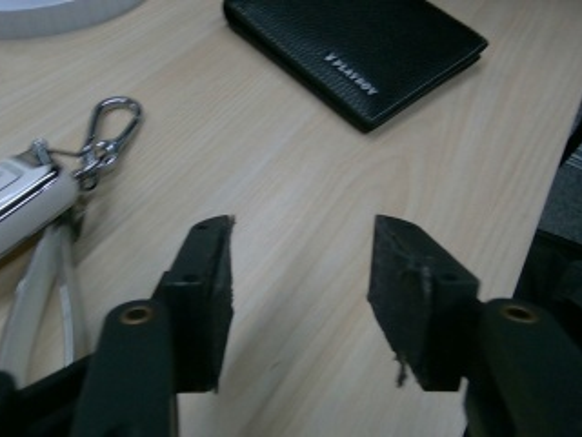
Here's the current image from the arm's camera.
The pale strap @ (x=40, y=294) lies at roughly 5 inches from the camera.
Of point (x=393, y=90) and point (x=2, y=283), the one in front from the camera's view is point (x=2, y=283).
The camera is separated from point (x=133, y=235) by 6 inches.
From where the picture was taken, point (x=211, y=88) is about 8 inches away.
